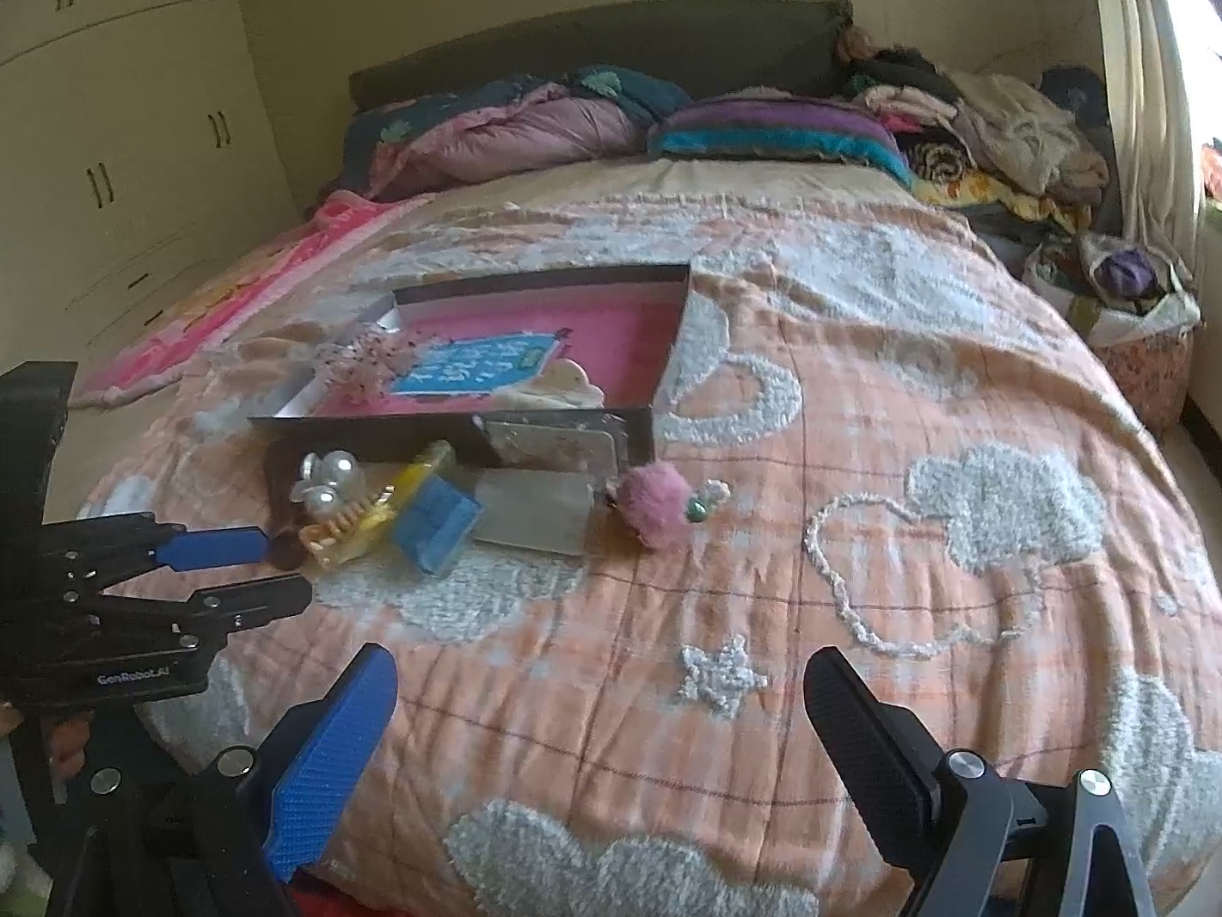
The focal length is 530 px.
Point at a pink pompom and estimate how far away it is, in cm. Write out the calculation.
Position in the image: (649, 496)
Endpoints: (631, 469), (684, 535)
Span in pixels = √((684 − 631)² + (535 − 469)²) = 85 px
True span ≈ 3.9 cm
Depth = focal length × true span / span in pixels = 530 × 3.9 / 85 = 24.3 cm
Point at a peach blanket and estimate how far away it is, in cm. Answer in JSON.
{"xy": [602, 779], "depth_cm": 18.1}
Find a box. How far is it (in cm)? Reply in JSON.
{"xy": [602, 317], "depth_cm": 41.9}
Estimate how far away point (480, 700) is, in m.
0.206
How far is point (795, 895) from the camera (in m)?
0.145
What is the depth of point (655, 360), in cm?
35.4
